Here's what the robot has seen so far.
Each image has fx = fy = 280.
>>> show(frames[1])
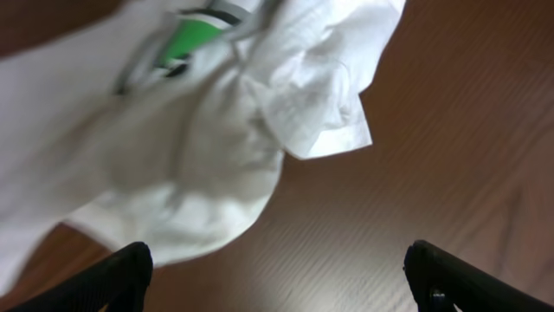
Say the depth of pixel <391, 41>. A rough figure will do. around 0.24 meters
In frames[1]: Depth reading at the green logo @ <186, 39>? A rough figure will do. around 0.19 meters
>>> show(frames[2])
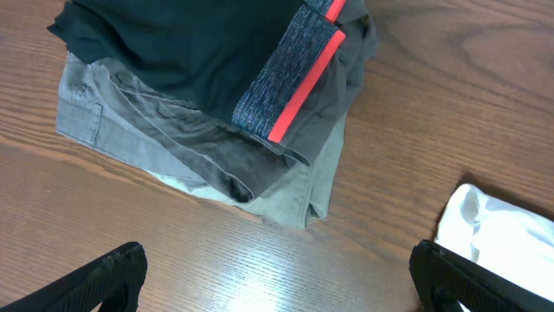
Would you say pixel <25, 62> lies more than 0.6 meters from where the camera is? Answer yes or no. no
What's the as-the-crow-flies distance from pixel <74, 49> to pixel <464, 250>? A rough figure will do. around 0.44 meters
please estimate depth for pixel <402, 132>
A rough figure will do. around 0.31 meters
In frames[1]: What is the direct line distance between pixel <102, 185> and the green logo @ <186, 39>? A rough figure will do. around 0.12 meters
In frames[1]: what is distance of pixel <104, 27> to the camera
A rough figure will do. around 0.22 meters
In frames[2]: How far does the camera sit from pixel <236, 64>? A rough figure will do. around 0.23 meters
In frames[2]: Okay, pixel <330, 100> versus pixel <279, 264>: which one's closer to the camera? pixel <330, 100>
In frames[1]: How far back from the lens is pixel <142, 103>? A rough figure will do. around 0.21 meters
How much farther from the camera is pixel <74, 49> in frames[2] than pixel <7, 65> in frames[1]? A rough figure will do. 0.06 meters
